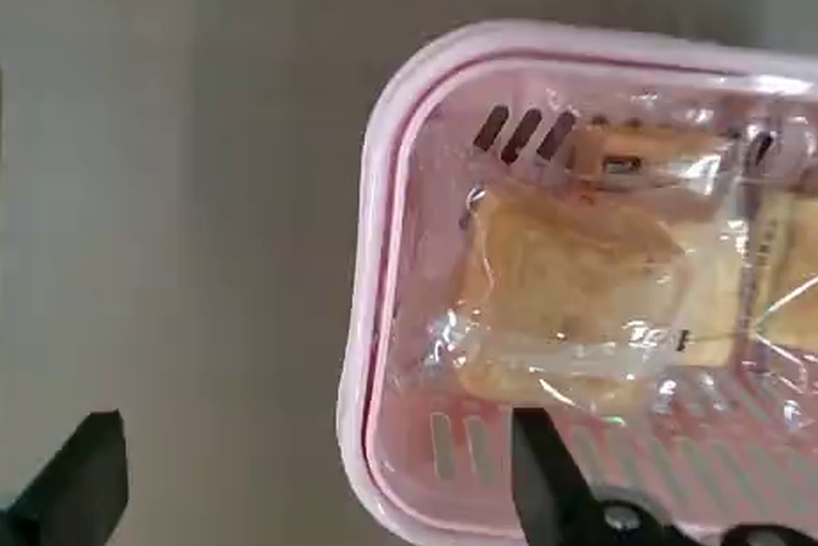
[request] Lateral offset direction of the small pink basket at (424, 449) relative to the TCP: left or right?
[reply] right
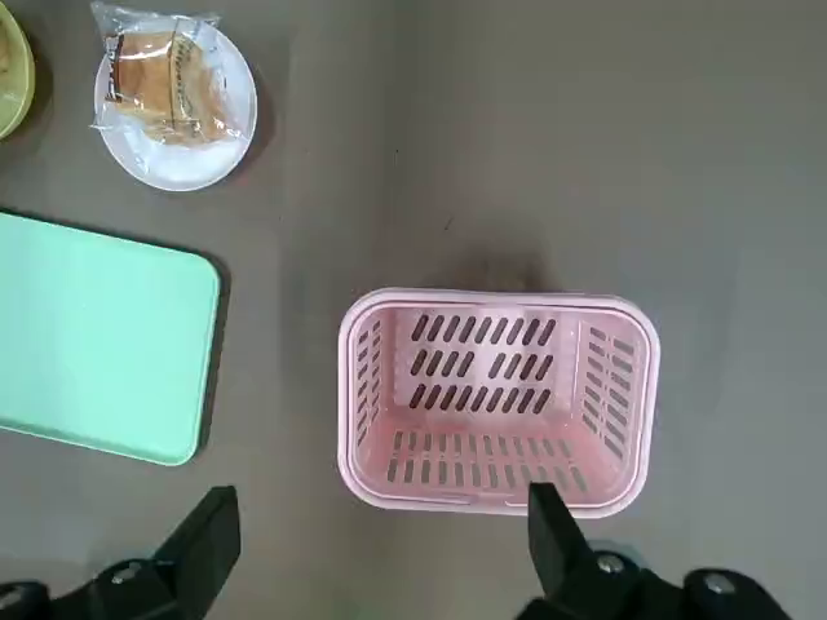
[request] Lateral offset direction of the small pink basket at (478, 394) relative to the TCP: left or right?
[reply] right
